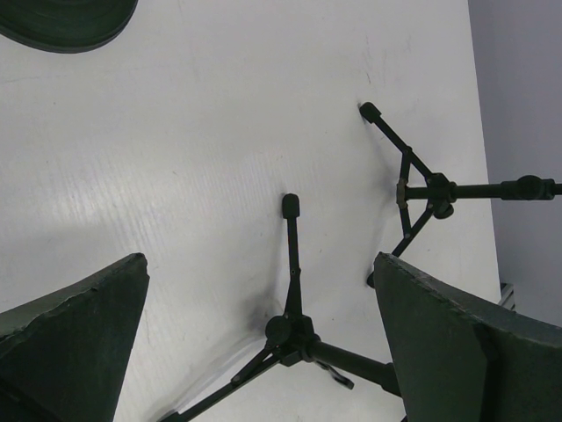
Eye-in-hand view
Query: Along the viewing direction, how far away is pixel [253, 328]? Reply in plain English.
Result: Looking through the camera, pixel [253, 328] is about 12.6 in away.
Query: Need the farther of pixel [224, 132] and pixel [486, 202] from the camera. Reply in plain English.
Result: Between pixel [224, 132] and pixel [486, 202], the one lying at greater depth is pixel [486, 202].
Query: How far into the scene is pixel [129, 163], counting from the camera? Reply in plain English.
Result: The camera sees pixel [129, 163] at a depth of 9.9 in.
Query: the depth at pixel [189, 185]? Reply in plain English.
Result: The camera is separated from pixel [189, 185] by 11.0 in.
Query: What's the extra depth of pixel [251, 319] beyond pixel [37, 244]? Reply in plain English.
Result: Relative to pixel [37, 244], pixel [251, 319] is further back by 4.1 in.
Query: Give the 3D distance separating pixel [224, 132] and pixel [189, 185]. Reply in plain English.
Result: Pixel [189, 185] lies at a distance from pixel [224, 132] of about 2.1 in.
Query: From pixel [129, 163], how far is pixel [37, 244]? Reply in plain English.
Result: distance from pixel [129, 163] to pixel [37, 244] is roughly 2.9 in
